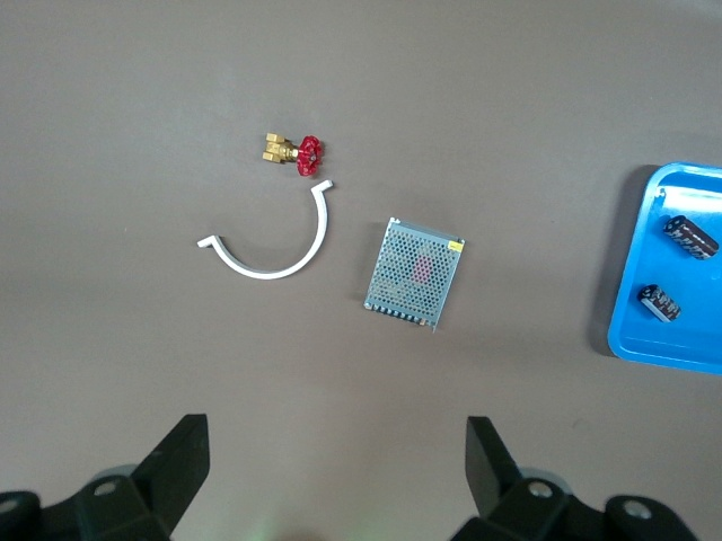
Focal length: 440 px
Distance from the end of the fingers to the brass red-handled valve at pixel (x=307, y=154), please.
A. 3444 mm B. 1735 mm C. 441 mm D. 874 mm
C
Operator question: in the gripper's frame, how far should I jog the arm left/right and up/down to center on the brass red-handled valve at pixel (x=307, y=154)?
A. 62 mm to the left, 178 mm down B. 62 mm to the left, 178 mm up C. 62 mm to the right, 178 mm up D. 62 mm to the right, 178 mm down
B
